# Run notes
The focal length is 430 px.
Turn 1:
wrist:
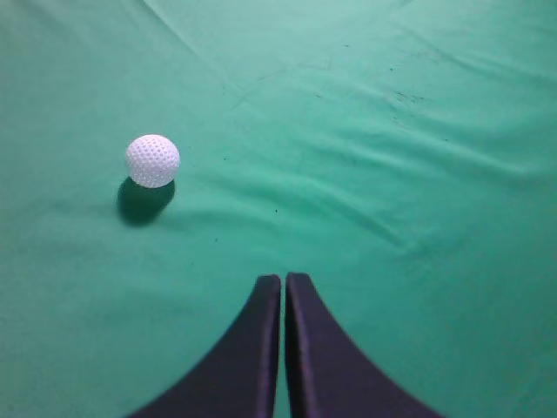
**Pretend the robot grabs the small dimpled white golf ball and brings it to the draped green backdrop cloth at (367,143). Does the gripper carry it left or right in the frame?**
Right.

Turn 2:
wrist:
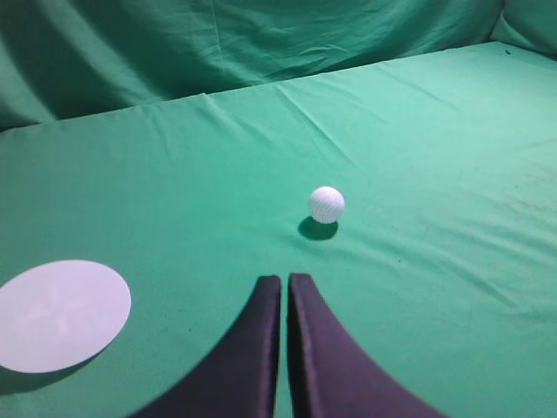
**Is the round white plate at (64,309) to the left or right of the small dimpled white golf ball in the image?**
Left.

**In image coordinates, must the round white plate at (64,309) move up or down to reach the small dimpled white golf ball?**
Up.

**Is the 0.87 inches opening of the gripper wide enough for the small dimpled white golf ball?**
No.

